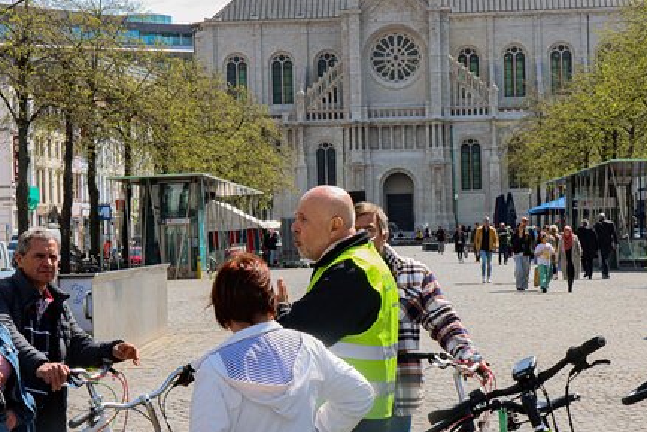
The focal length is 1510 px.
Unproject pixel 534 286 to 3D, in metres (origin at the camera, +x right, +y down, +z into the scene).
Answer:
(5.39, 1.81, 38.51)

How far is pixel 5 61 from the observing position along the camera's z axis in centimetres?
3266

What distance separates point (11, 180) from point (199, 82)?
1617 cm

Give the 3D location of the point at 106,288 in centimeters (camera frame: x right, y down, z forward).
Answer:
(-267, 89, 1855)

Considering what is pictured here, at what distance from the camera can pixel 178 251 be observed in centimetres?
5033

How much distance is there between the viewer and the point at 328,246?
564 cm

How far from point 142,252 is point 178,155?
21.2 ft

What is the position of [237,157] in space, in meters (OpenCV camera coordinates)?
(-3.89, -2.67, 68.53)

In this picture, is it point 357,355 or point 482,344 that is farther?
point 482,344

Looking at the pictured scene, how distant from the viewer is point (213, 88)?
238 ft

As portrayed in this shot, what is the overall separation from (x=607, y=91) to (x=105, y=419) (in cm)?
4783

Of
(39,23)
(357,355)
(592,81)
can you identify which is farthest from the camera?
(592,81)

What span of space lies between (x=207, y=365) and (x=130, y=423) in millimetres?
3143

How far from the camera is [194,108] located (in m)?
60.6

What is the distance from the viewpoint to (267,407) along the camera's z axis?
14.3ft

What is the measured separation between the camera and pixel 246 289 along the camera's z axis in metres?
4.49

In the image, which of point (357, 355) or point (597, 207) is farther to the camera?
point (597, 207)

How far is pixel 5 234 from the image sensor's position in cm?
7730

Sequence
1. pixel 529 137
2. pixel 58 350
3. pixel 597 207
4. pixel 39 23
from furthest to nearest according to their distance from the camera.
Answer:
pixel 529 137, pixel 597 207, pixel 39 23, pixel 58 350

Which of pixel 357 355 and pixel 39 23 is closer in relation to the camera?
pixel 357 355

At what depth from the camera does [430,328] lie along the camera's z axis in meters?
7.25

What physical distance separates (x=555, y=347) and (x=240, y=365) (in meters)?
15.2

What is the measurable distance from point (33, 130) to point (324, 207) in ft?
124
